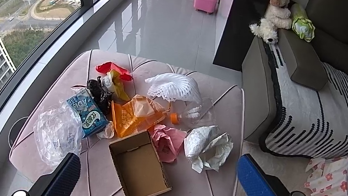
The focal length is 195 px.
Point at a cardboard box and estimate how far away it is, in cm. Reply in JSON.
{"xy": [138, 165], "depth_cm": 50.1}
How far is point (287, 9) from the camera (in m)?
1.066
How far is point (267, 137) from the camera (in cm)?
104.2
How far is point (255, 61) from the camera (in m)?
1.240
